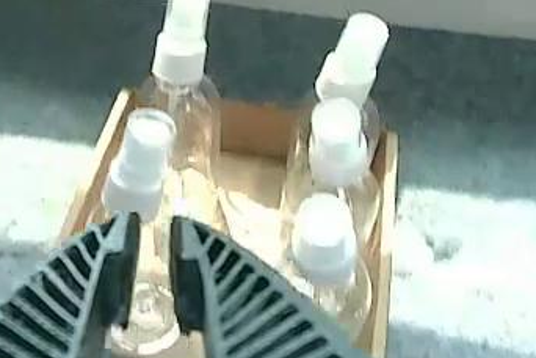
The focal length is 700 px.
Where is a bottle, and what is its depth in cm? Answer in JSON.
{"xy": [177, 88], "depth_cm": 32.2}
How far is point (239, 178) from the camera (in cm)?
40.8
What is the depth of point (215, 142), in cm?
35.3
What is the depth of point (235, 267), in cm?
10.7
